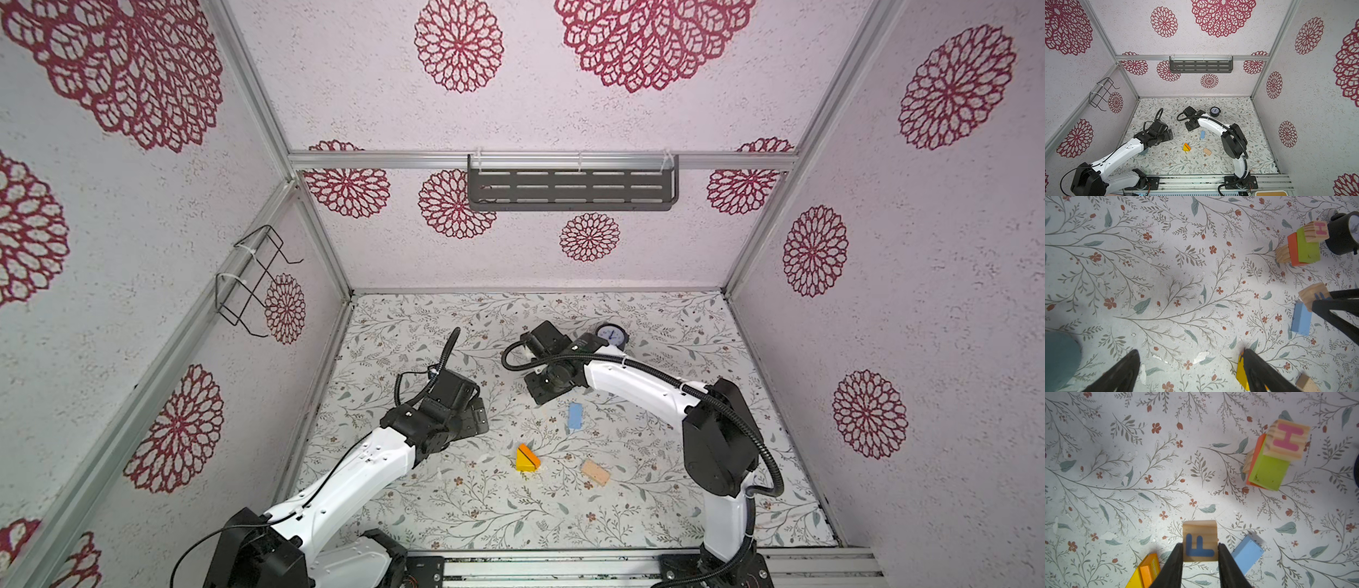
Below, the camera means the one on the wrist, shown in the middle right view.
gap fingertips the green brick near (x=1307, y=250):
25.8 cm.
